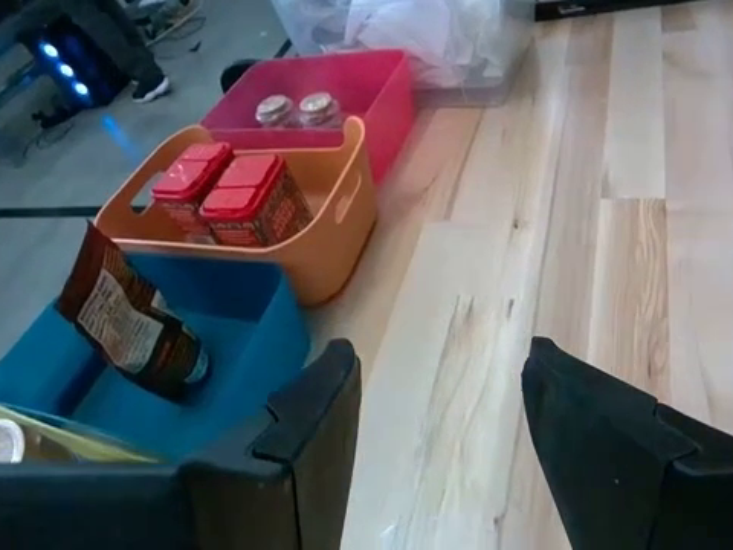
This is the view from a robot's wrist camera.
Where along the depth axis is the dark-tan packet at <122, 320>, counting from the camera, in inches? roughly 12.4 inches
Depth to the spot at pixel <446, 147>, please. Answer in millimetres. roughly 461 millimetres
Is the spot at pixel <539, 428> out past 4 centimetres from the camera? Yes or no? yes
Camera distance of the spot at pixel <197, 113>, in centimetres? roughly 281.2 centimetres
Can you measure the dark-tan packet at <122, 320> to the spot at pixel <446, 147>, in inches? roughly 12.1 inches
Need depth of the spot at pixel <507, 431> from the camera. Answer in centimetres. roughly 27.3 centimetres
